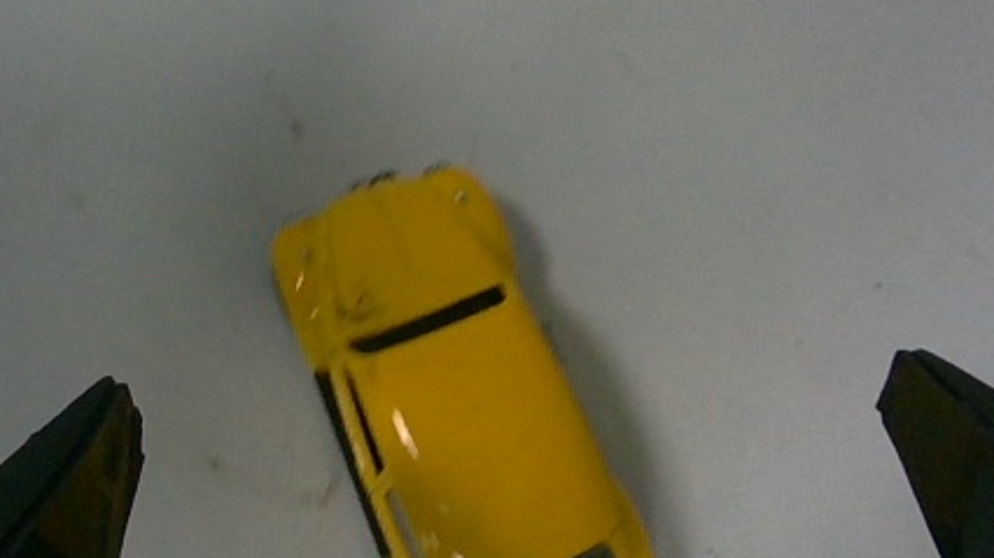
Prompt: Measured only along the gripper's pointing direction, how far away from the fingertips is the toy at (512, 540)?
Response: roughly 3.5 cm

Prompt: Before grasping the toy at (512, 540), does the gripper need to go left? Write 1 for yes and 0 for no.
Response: 0

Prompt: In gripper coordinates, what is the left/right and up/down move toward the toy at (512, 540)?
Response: right: 1.3 cm, then down: 6.9 cm

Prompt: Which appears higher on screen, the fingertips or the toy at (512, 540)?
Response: the fingertips

